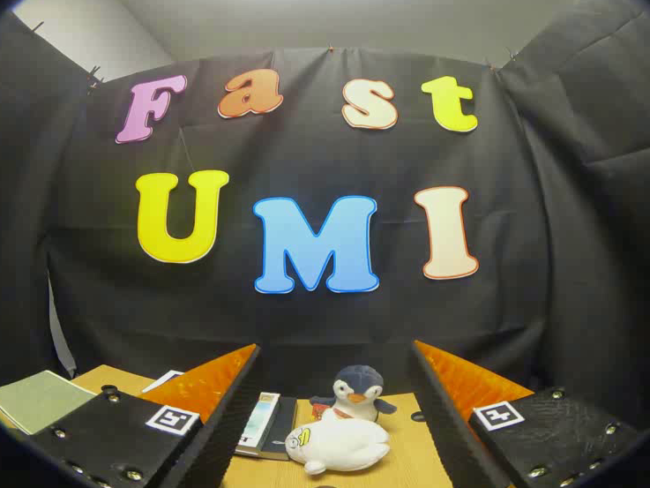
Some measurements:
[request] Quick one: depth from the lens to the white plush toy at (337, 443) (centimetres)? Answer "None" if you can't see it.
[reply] 38.8 cm
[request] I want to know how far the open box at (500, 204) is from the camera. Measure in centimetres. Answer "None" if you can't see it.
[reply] None
